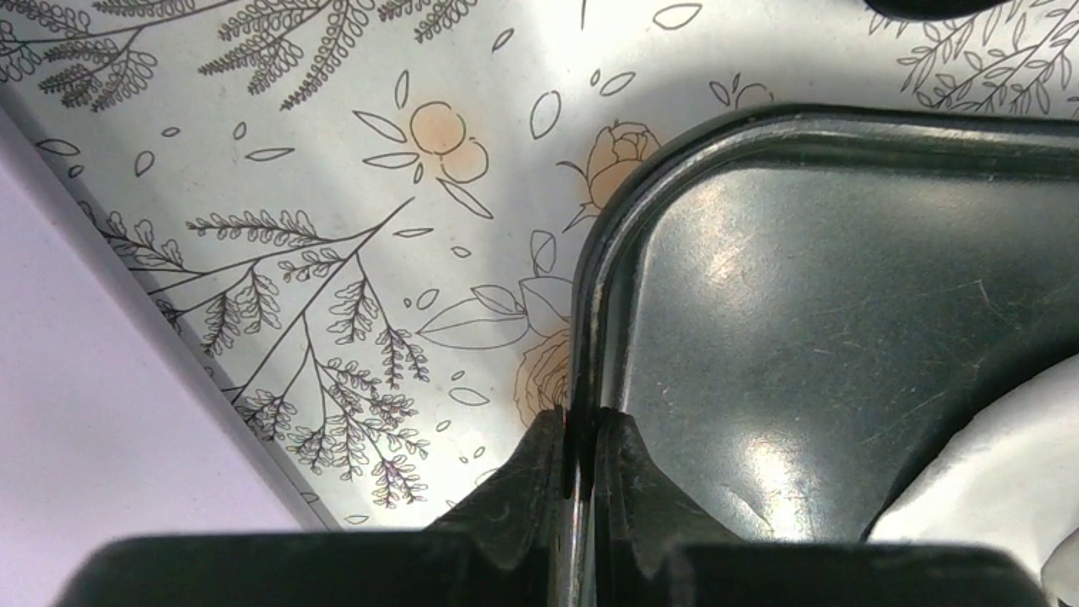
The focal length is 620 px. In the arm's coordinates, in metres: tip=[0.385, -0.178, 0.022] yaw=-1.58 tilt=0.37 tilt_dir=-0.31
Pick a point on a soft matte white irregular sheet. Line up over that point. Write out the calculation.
Soft matte white irregular sheet: pixel (126, 456)
Going straight down, the gripper lands at: (584, 404)
Gap right in the image ≈ -0.115 m
Gap up in the image ≈ -0.009 m
Image right, in the arm's axes = (cos(yaw), sin(yaw)) = (cos(-1.58), sin(-1.58)) = (-0.009, -1.000)
Image up, in the arm's axes = (-sin(yaw), cos(yaw)) = (1.000, -0.009)
Move = gap right × image right + gap up × image up = -0.115 × (-0.009, -1.000) + (-0.009) × (1.000, -0.009) = (-0.008, 0.115) m
Target = tip + move = (0.385, -0.178) + (-0.008, 0.115) = (0.377, -0.063) m
Distance to move = √((-0.008)² + 0.115²) = 0.115 m
Lined up to begin with (within 0.02 m)? 0.115 ≥ 0.02, so no
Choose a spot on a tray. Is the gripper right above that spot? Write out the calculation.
Tray: pixel (853, 264)
Going straight down, the gripper lands at: (584, 404)
Gap right in the image ≈ 0.063 m
Gap up in the image ≈ 0.037 m
Image right, in the arm's axes = (cos(yaw), sin(yaw)) = (cos(-1.58), sin(-1.58)) = (-0.009, -1.000)
Image up, in the arm's axes = (-sin(yaw), cos(yaw)) = (1.000, -0.009)
Move = gap right × image right + gap up × image up = 0.063 × (-0.009, -1.000) + 0.037 × (1.000, -0.009) = (0.036, -0.063) m
Target = tip + move = (0.385, -0.178) + (0.036, -0.063) = (0.421, -0.241) m
Distance to move = √(0.036² + (-0.063)²) = 0.073 m
Lined up (within 0.02 m)? 0.073 ≥ 0.02, so no
